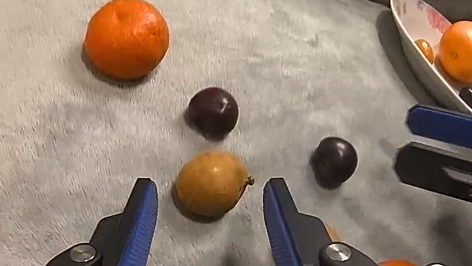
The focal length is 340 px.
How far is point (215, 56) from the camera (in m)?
0.194
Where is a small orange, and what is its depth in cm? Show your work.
Position in the image: (127, 38)
Endpoints: (83, 40), (169, 40)
Size in pixels = 169 - 83 = 86 px
Actual size ≈ 4.1 cm
Depth = focal length × actual size / size in pixels = 340 × 4.1 / 86 = 16.2 cm
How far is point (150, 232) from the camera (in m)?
0.102
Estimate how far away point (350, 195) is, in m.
0.165
